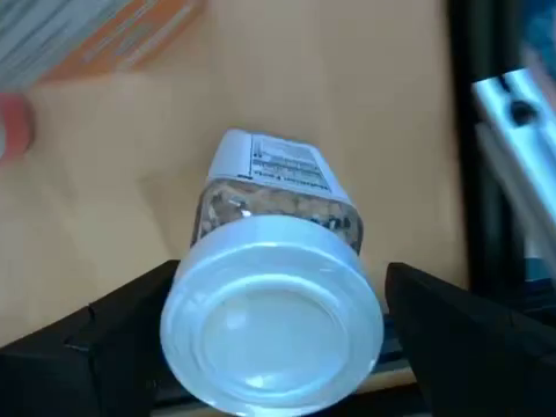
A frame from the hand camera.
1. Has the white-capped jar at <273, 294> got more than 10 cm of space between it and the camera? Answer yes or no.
no
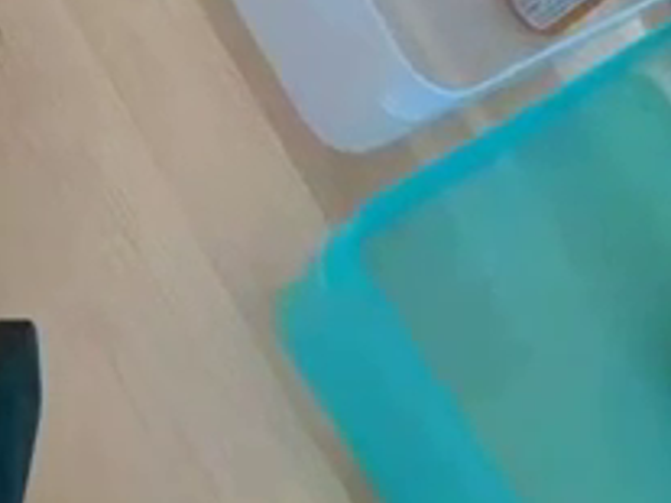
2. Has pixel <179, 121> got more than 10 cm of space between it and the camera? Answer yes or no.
yes
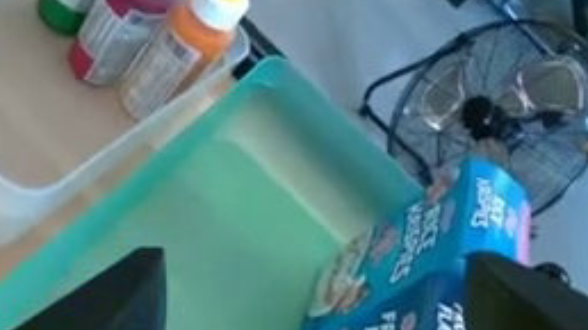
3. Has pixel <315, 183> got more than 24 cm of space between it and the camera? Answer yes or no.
yes
